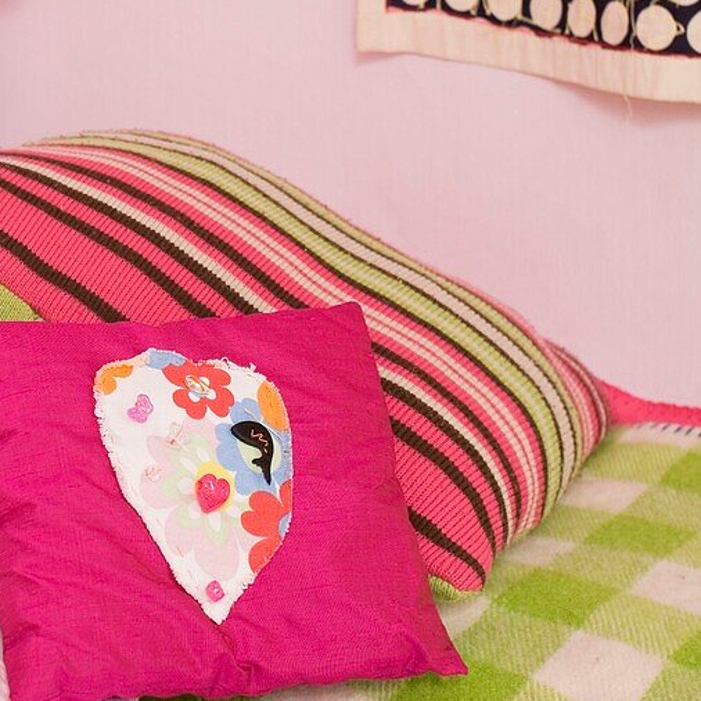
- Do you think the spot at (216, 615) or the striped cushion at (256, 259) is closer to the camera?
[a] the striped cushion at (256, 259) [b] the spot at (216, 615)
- [b] the spot at (216, 615)
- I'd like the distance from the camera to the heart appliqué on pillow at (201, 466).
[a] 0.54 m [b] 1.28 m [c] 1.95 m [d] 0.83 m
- [b] 1.28 m
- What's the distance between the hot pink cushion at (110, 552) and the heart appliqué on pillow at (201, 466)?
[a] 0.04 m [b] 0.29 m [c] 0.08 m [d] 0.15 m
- [c] 0.08 m
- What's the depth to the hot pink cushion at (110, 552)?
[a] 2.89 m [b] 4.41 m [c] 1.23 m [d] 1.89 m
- [c] 1.23 m
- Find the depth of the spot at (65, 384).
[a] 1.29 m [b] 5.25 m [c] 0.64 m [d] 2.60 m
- [a] 1.29 m
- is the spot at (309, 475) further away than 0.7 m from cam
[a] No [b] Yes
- [b] Yes
